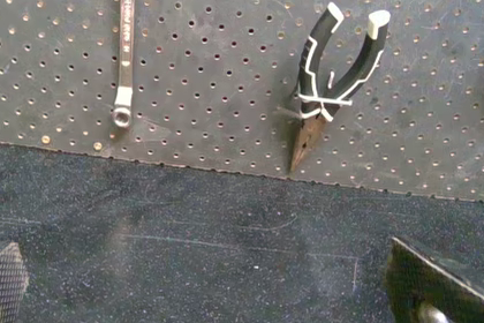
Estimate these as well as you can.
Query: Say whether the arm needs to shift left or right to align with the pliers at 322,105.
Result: right
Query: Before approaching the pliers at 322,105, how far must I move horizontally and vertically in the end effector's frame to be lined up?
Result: right 10.0 cm / down 5.0 cm
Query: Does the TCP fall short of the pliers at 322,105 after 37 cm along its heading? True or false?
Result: false
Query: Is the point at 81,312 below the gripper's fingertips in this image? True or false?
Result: true
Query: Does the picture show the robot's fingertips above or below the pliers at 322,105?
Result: below
